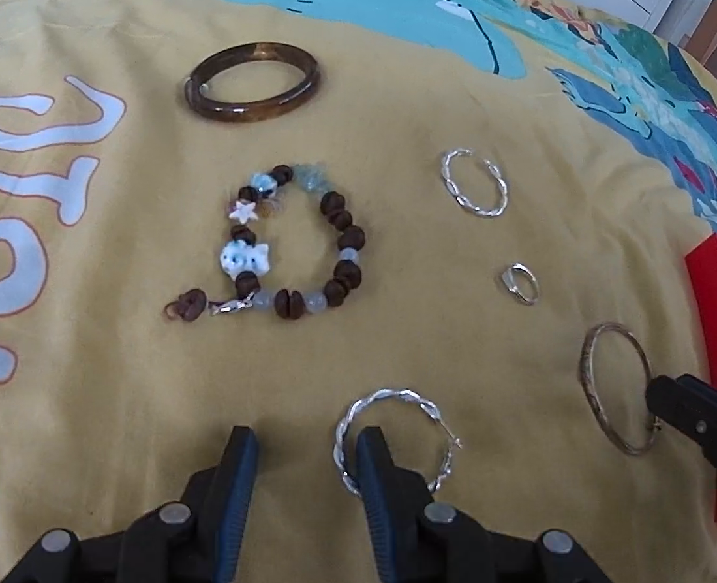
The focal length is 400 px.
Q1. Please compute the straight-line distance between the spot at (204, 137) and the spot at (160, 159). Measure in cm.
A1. ~2.5 centimetres

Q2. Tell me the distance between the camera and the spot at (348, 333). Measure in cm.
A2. The depth is 13.4 centimetres.

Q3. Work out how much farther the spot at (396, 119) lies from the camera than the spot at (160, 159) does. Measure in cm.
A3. 4.9 centimetres farther.

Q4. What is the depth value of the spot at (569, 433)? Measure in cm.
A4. Roughly 13.7 centimetres from the viewpoint.

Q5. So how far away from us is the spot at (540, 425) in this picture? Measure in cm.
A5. Around 13.6 centimetres.

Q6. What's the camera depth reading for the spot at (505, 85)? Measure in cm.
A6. Approximately 27.6 centimetres.

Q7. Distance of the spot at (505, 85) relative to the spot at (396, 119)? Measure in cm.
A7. Roughly 14.2 centimetres in a straight line.

